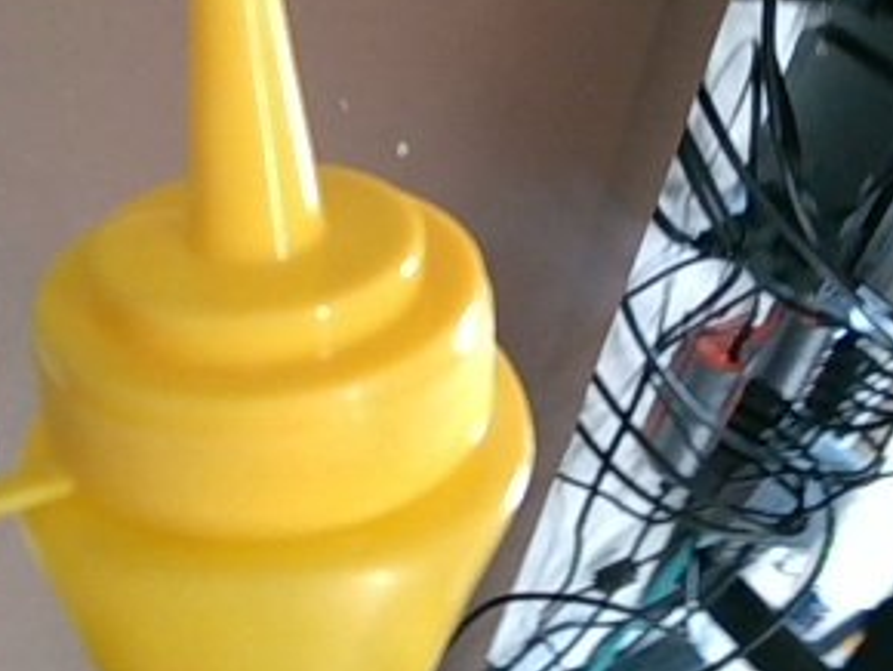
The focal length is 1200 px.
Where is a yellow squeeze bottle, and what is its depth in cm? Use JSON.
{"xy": [287, 417], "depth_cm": 9.3}
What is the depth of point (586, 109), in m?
0.46
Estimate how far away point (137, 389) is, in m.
0.09
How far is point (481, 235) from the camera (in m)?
0.47
